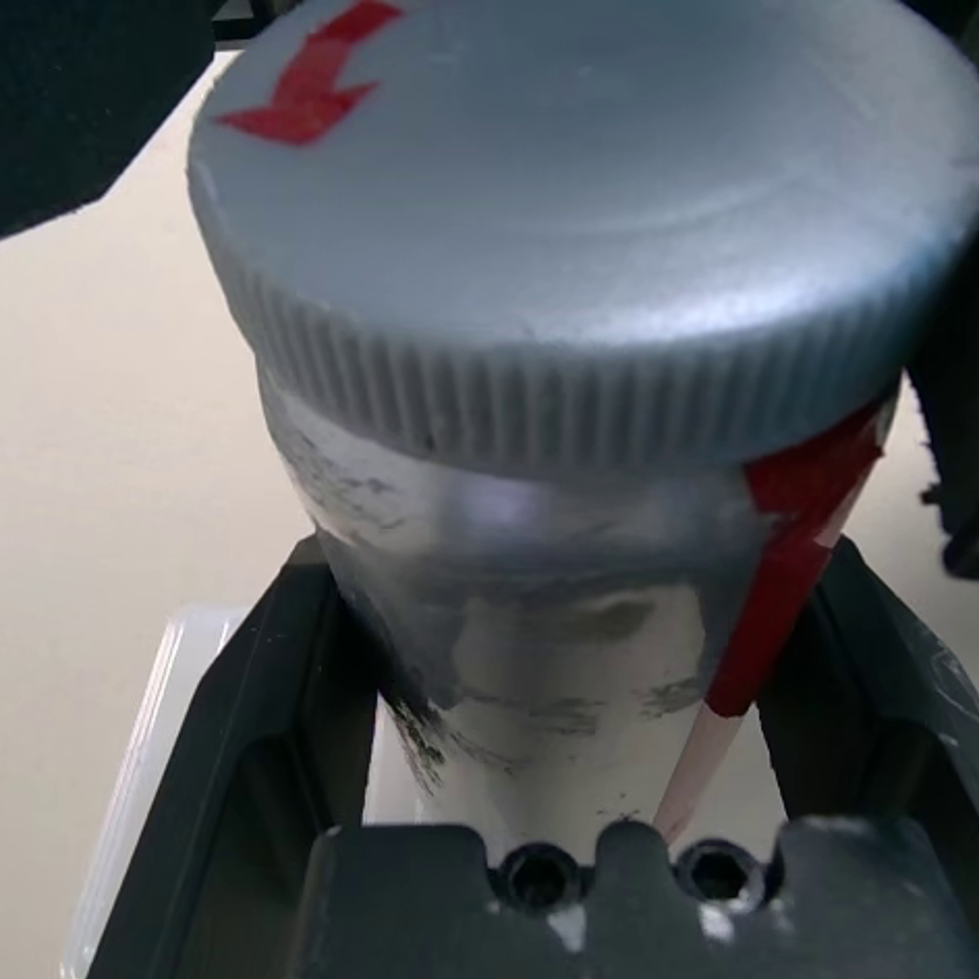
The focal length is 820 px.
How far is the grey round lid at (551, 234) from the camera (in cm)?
5.3
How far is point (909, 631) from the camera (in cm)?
8.6
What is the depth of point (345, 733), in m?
0.095
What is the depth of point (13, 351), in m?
0.355
